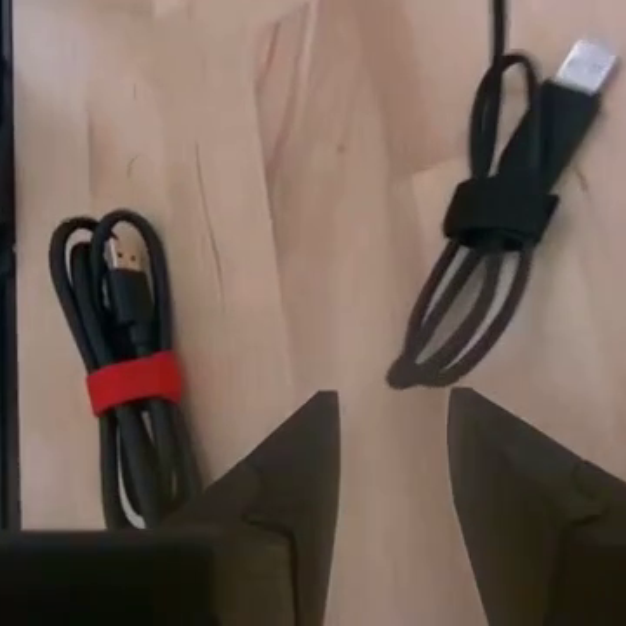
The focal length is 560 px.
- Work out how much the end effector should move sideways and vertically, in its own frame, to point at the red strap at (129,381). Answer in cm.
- Move the gripper 8.2 centimeters left and 3.0 centimeters down.
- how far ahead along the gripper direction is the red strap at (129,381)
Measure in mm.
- It's 70 millimeters.
